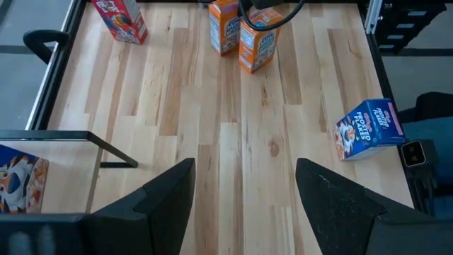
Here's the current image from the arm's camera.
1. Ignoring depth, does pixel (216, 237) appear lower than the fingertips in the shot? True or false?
true
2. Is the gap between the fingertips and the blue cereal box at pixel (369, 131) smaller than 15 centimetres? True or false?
false
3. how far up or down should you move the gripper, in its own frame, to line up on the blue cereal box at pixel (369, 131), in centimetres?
down: 7.2 centimetres
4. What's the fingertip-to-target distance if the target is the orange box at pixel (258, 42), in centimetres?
38.4 centimetres
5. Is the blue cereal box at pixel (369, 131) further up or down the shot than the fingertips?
up
